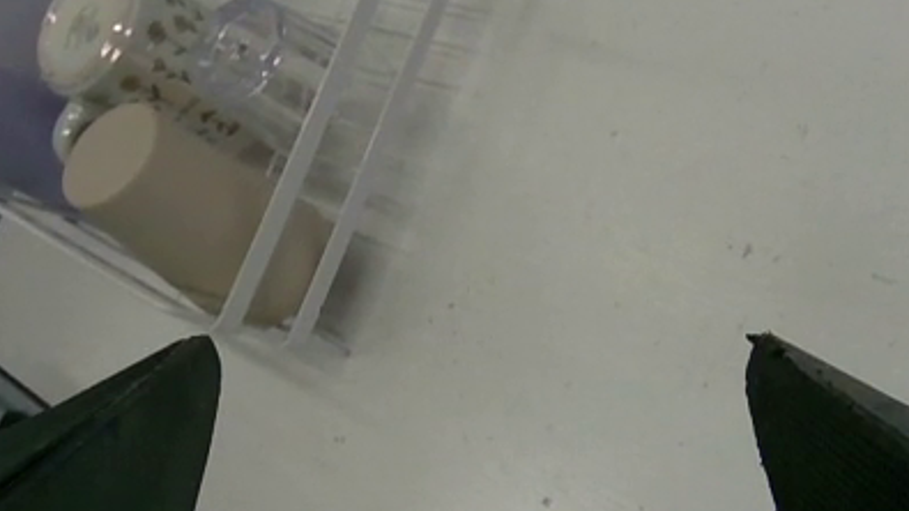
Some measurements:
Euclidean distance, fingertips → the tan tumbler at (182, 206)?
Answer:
32.5 cm.
